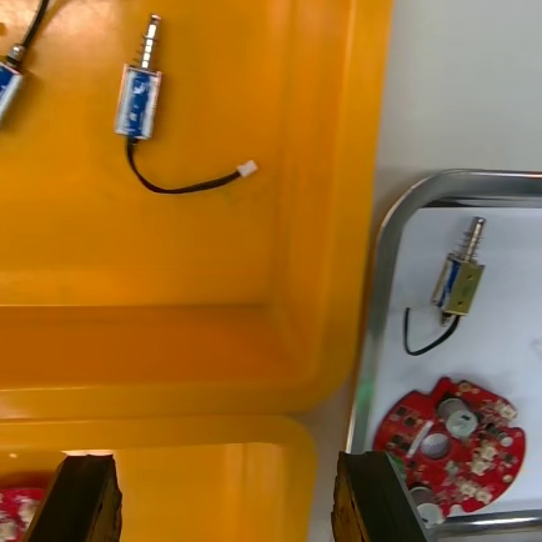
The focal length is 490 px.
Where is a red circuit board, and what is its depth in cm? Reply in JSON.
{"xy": [478, 470], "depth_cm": 29.5}
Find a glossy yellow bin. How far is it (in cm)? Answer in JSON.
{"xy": [274, 4], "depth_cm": 22.2}
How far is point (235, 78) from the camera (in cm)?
23.0
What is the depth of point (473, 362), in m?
0.290
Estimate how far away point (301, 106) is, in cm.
22.0
